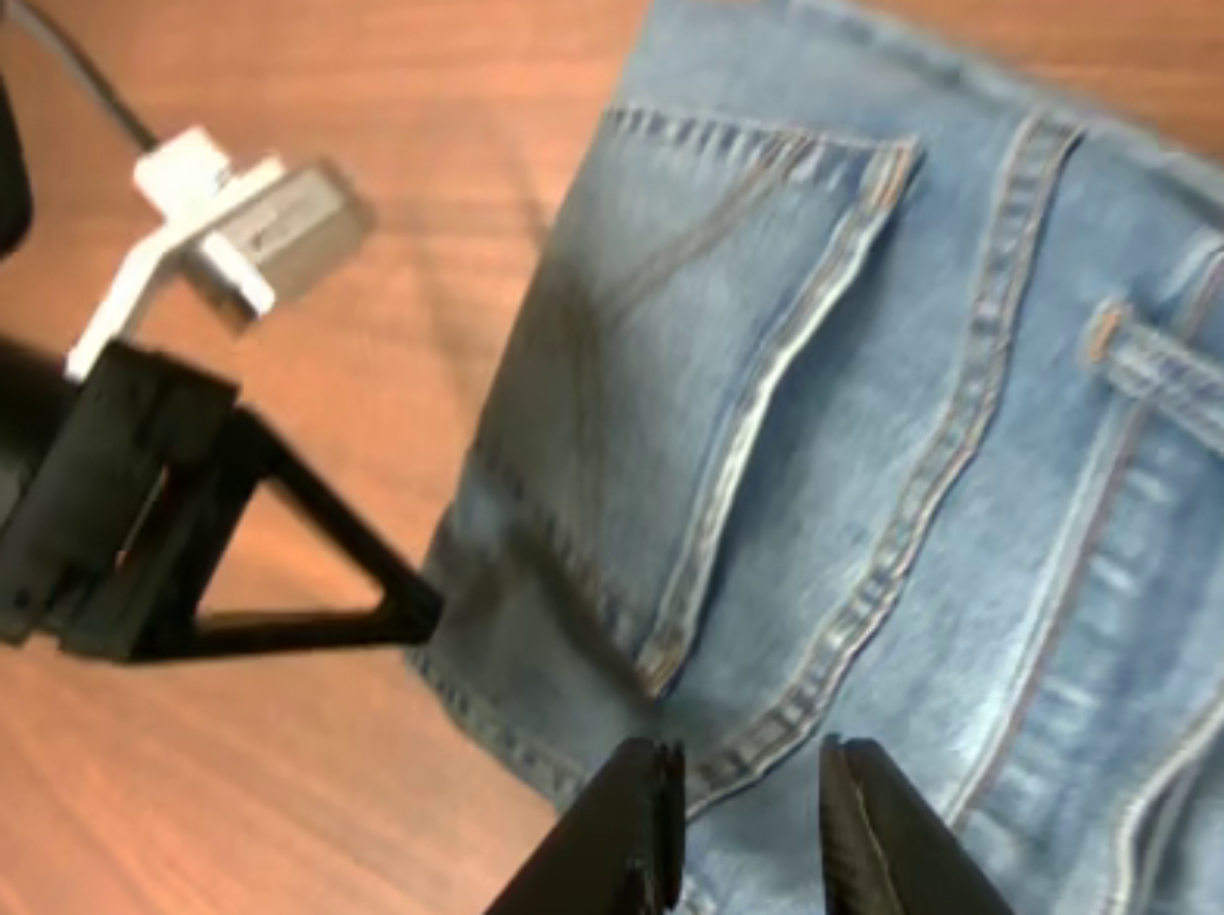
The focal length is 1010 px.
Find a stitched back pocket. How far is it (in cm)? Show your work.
Pixel: (721, 216)
Edges: (561, 562), (766, 125)
Span in pixels = √((766 - 561)² + (562 - 125)²) = 483 px
Real span ≈ 14.2 cm
Depth = focal length · real span / span in pixels = 1010 · 14.2 / 483 = 29.7 cm
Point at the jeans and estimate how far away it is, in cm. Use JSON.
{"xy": [1013, 427], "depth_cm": 23.3}
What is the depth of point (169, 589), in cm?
22.6
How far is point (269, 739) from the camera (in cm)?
38.0
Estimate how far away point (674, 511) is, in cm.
28.3
